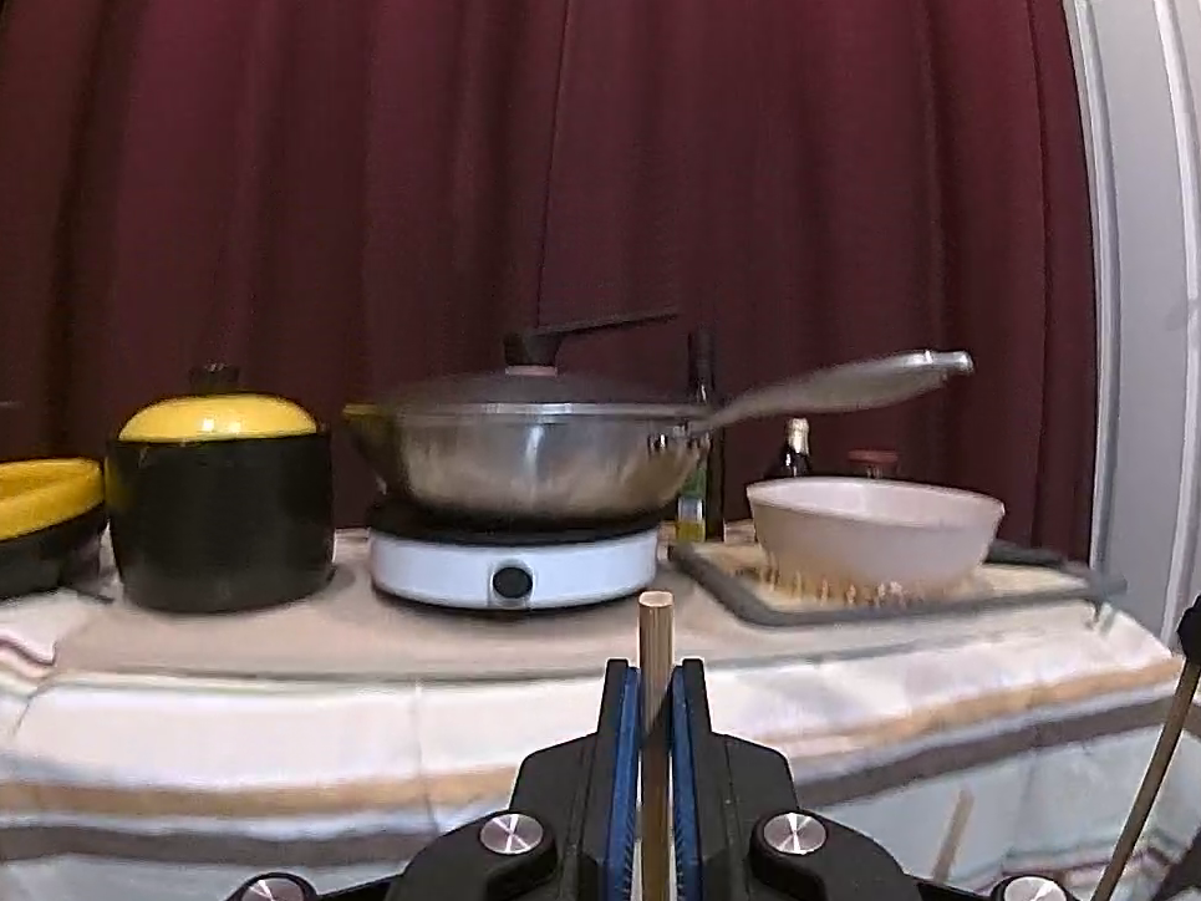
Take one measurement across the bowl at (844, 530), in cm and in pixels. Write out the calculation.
Physical span ≈ 20.6 cm
Edges: (756, 526), (992, 541)
Span in pixels = √((992 − 756)² + (541 − 526)²) = 236 px
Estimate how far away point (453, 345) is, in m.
0.951
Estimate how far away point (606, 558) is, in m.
0.593
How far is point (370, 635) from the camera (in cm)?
54.7
